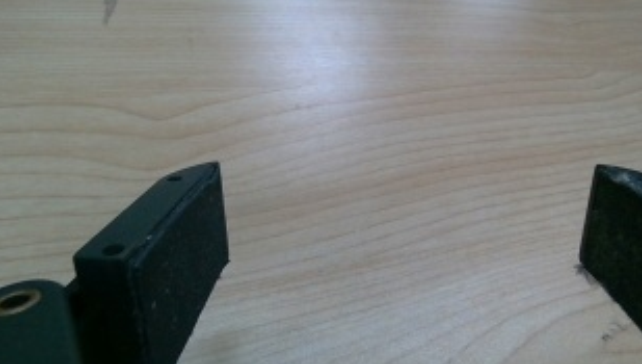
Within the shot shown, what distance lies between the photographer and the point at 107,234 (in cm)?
7.1

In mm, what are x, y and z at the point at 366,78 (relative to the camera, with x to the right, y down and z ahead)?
(21, -47, 205)

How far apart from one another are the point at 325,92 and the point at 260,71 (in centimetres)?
3.0

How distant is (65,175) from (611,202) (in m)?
0.154

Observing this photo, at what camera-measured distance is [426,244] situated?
14.8cm

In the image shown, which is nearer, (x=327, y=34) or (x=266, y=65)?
(x=266, y=65)

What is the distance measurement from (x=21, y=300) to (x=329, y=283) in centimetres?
8.3

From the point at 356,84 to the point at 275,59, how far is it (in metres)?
0.038

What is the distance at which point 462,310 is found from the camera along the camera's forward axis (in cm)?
13.3

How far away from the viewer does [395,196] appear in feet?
0.525

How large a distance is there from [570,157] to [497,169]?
0.126 feet

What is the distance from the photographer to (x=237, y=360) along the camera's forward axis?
118mm

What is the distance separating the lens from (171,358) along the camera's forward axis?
3.00 inches

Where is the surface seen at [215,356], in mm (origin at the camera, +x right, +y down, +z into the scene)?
(-27, 45, 118)

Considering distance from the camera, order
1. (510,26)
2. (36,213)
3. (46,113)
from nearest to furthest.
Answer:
1. (36,213)
2. (46,113)
3. (510,26)

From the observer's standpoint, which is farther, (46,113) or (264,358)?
(46,113)

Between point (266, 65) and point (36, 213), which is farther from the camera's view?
point (266, 65)

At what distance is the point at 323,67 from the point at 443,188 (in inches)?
3.18

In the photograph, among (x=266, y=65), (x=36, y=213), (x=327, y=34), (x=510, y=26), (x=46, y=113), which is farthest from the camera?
(x=510, y=26)

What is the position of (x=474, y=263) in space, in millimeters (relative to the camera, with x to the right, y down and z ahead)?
(51, 27, 145)

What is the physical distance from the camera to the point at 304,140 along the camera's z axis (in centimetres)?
17.3

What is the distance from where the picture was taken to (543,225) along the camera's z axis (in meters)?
0.158

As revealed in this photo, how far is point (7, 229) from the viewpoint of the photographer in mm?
137
